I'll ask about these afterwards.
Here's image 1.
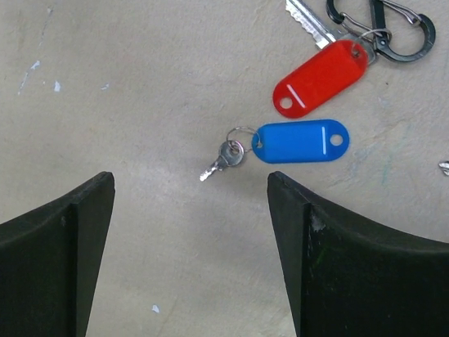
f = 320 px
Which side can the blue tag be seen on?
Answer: Right
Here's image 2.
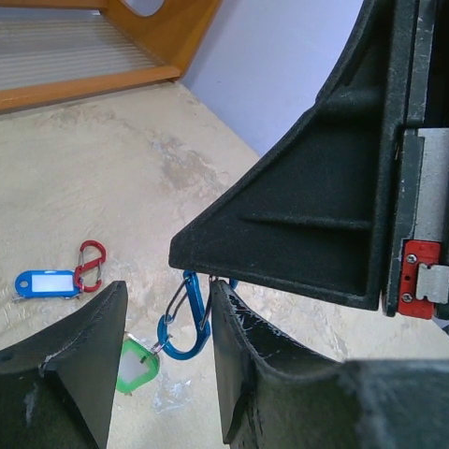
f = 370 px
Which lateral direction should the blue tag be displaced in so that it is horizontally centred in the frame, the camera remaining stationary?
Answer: Right
